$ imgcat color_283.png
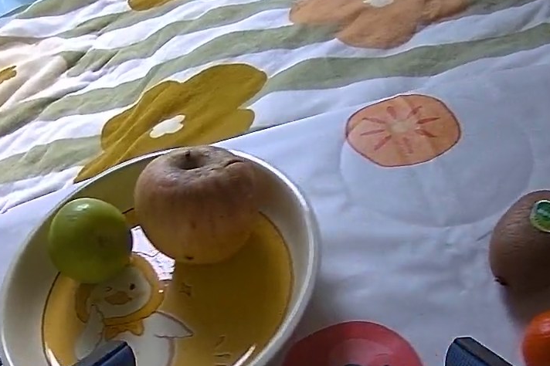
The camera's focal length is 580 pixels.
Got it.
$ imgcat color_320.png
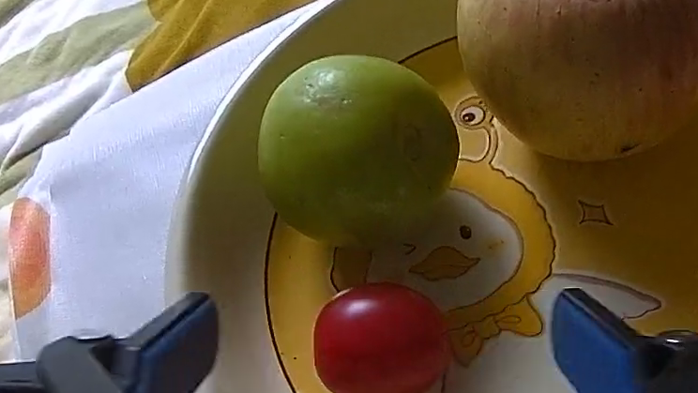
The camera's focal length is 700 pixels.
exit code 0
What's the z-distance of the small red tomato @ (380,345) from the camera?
About 0.160 metres.
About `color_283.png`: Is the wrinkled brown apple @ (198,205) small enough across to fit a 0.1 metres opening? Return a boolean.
True
